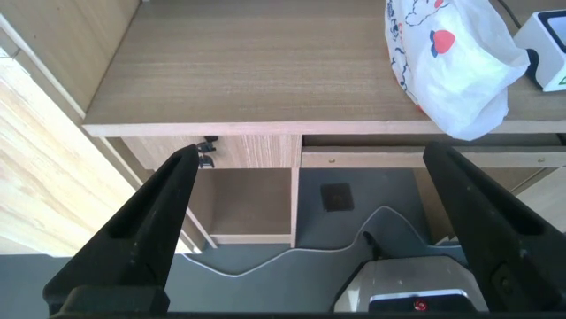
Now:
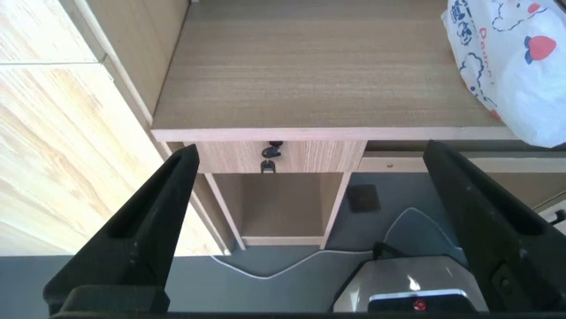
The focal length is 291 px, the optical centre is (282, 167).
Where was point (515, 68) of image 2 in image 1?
[424, 62]
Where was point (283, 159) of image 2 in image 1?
[224, 154]
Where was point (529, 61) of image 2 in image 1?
[435, 55]
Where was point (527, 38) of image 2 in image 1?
[432, 32]
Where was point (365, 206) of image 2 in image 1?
[338, 204]
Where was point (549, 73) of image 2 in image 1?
[452, 66]
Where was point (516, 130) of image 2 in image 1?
[438, 124]
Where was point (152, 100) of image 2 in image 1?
[85, 96]
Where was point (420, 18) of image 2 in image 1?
[364, 16]
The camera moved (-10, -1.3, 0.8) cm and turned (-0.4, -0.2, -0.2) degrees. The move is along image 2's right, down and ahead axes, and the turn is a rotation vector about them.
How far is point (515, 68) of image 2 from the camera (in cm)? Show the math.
Match in image 1: (424, 62)
Lens distortion: small
Corrected for the turn = (424, 62) rotated by (0.4, 0.2, 0.2) degrees = (426, 60)
Shift in x = 426 - 515 = -89 px
Pixels from centre = 426 - 282 = 144 px
Depth = (focal length * move right - pixels from centre * move ahead) / shift = (291 * (-10) - 144 * 0.8) / (-89) = (-2910 - 115.2) / (-89) = -3025.2 / (-89) = 34.0 cm
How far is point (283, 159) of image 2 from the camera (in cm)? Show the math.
Match in image 1: (224, 154)
Lens distortion: small
Corrected for the turn = (224, 154) rotated by (0.4, 0.2, 0.2) degrees = (225, 152)
Shift in x = 225 - 283 = -58 px
Pixels from centre = 225 - 282 = -57 px
Depth = (focal length * move right - pixels from centre * move ahead) / shift = (291 * (-10) - (-57) * 0.8) / (-58) = (-2910 - (-45.6)) / (-58) = -2864.4 / (-58) = 49.4 cm
